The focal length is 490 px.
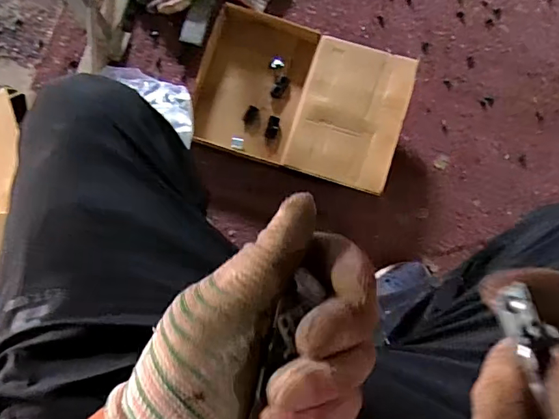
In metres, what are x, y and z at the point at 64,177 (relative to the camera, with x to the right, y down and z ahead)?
(-0.166, -0.025, 0.375)

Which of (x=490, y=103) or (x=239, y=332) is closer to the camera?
(x=239, y=332)

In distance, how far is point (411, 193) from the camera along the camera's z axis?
2.953ft

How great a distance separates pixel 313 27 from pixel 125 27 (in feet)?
1.161

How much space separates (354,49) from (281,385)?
773 mm

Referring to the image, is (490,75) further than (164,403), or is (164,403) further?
(490,75)

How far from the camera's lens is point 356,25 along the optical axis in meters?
0.944

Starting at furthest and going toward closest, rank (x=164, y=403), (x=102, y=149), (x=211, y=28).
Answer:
1. (x=211, y=28)
2. (x=102, y=149)
3. (x=164, y=403)

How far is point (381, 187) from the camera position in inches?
32.60

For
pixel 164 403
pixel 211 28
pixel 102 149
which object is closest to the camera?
pixel 164 403

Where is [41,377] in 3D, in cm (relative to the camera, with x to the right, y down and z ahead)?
(-15.2, 10.7, 31.1)

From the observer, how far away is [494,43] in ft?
3.158

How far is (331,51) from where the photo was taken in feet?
2.870

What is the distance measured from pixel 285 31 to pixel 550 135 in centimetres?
54.3

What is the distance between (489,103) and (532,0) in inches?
9.39

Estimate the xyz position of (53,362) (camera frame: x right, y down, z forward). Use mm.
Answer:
(-147, 99, 315)

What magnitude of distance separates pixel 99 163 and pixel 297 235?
241 mm

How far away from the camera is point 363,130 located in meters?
0.867

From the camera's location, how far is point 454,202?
0.897m

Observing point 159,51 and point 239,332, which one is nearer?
point 239,332

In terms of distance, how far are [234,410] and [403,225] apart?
739 mm

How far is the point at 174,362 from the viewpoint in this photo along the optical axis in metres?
0.200

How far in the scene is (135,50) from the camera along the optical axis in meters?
0.901
